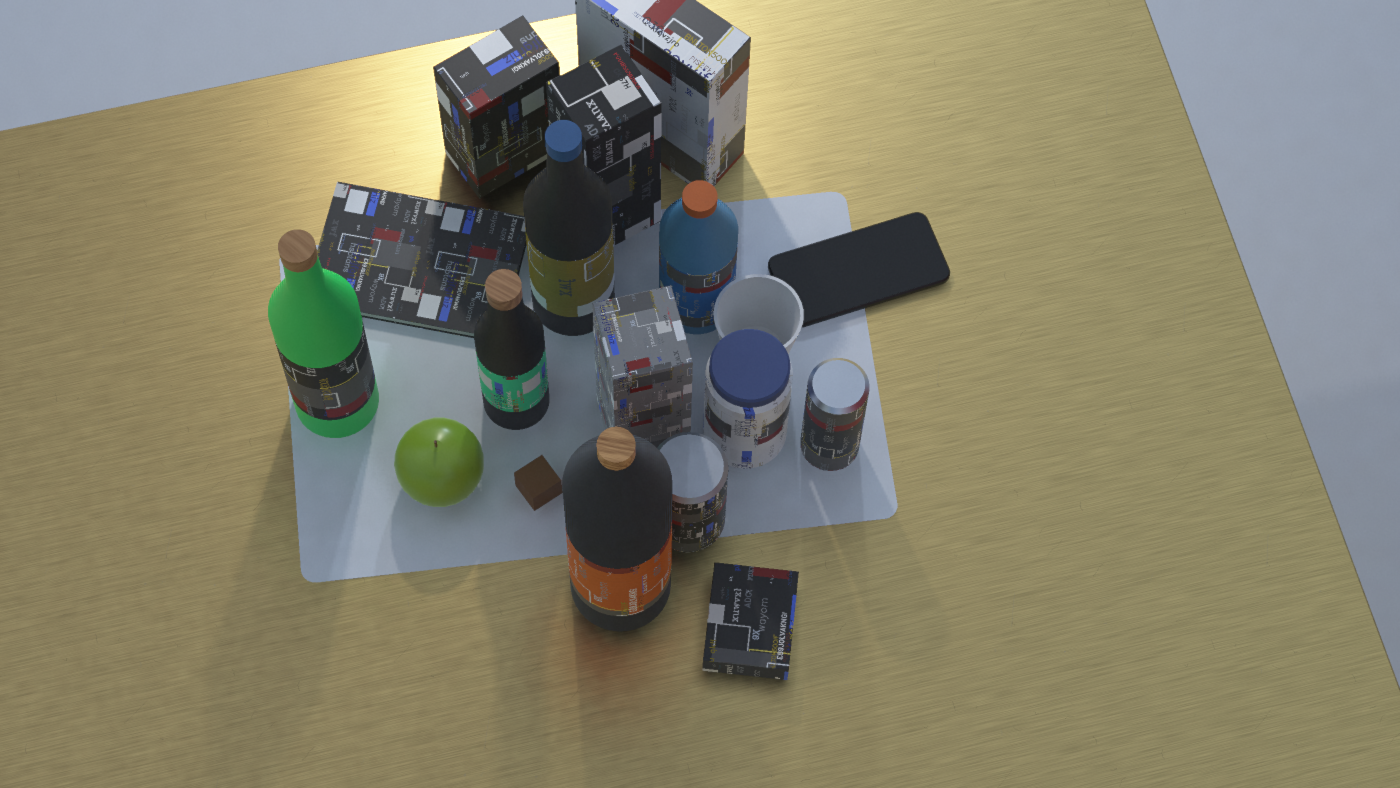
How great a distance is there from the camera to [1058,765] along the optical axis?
2307 mm

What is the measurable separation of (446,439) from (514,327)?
0.137 meters

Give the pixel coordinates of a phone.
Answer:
(863, 267)

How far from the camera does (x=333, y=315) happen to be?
2236 millimetres

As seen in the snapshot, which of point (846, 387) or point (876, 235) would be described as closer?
point (846, 387)

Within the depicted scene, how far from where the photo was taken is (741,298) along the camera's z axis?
95.48 inches

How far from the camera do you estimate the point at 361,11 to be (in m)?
3.409

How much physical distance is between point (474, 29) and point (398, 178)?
0.909 m

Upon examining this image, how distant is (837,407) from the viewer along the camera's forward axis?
2.293 m

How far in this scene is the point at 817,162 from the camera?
2.544m

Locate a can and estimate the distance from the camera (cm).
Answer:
(696, 489), 227.3 cm

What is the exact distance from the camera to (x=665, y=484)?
2145 mm

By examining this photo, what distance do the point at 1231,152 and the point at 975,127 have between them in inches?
34.63

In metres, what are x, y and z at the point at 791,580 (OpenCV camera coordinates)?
(0.079, 0.162, 2.341)

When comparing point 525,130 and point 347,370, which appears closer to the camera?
point 347,370

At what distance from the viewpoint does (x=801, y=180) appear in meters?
2.535

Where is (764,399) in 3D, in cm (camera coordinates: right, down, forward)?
(5.4, 0.5, 228.4)

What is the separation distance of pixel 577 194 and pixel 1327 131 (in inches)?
55.75

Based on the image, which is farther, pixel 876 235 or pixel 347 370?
pixel 876 235
